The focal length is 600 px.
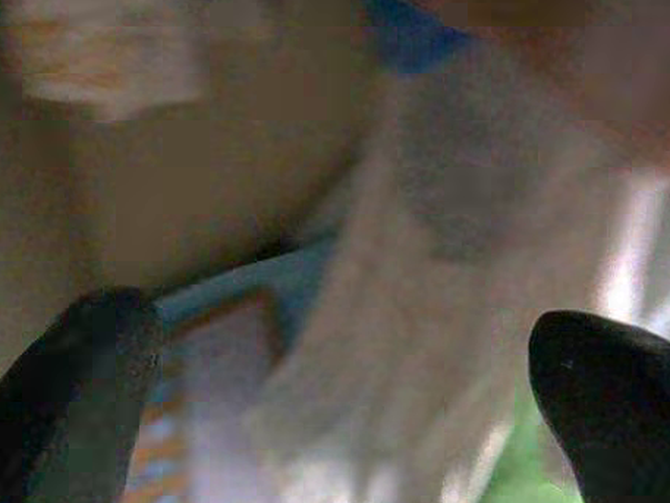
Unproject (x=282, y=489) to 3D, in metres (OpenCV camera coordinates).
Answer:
(-0.042, 0.187, 0.460)

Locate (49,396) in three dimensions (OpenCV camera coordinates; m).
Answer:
(-0.032, 0.016, 0.065)

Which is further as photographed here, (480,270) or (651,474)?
(480,270)

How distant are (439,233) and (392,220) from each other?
0.149 ft

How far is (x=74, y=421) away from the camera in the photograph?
0.065m

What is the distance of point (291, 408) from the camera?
1.568 ft

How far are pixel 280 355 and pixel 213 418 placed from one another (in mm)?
83

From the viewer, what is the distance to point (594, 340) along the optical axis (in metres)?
0.087

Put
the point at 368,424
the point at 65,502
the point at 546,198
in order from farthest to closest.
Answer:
the point at 368,424
the point at 546,198
the point at 65,502

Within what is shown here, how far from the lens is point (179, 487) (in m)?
0.500

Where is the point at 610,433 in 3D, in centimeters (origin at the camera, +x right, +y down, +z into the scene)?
(3.8, 2.5, 8.2)

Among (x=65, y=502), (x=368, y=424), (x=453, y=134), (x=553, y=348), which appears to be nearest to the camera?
(x=65, y=502)

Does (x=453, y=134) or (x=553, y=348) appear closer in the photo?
(x=553, y=348)

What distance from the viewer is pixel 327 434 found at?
44.8cm

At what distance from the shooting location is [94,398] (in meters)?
0.071

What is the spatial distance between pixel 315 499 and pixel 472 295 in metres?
0.215

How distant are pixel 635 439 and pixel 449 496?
0.955ft

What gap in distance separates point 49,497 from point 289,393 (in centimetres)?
43.4

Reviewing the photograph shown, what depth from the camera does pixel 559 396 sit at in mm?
96

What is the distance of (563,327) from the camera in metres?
0.096

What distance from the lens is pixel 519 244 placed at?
0.920 feet

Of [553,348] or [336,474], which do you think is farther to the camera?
[336,474]

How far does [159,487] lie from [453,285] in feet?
1.092
